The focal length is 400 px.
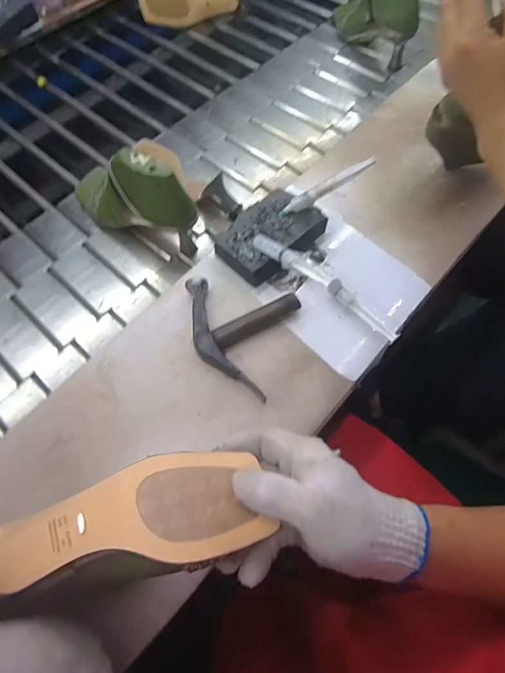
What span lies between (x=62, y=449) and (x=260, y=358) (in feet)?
0.769

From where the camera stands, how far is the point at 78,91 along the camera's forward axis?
0.805 metres

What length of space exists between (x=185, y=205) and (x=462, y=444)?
0.874 meters

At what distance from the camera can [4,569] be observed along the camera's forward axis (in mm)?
271

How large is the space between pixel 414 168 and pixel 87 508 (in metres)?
0.617

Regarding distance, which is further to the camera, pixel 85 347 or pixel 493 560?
pixel 85 347

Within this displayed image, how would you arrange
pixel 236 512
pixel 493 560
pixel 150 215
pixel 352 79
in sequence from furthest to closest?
pixel 352 79 > pixel 150 215 > pixel 493 560 > pixel 236 512

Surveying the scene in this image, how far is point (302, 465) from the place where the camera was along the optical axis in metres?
0.314

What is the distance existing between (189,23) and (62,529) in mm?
1001

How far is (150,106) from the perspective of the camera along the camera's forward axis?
0.783 m

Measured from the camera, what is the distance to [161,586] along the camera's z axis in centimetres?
37.2

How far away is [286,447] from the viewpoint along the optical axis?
1.078 feet

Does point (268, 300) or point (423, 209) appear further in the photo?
point (423, 209)

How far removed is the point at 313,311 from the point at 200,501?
0.272m

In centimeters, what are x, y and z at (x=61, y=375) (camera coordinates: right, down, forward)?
(-24.7, 5.0, 52.3)

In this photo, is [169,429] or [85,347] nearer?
[169,429]

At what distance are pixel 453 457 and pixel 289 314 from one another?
2.489 ft

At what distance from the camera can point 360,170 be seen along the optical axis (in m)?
0.482

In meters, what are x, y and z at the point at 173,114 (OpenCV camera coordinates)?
(-0.151, -0.422, 0.769)

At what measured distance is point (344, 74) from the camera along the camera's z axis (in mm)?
829

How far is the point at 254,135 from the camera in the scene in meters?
0.739

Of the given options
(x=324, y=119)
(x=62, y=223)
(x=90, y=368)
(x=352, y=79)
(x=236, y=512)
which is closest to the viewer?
(x=236, y=512)

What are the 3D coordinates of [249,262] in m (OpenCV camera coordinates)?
(-0.004, -0.090, 0.492)
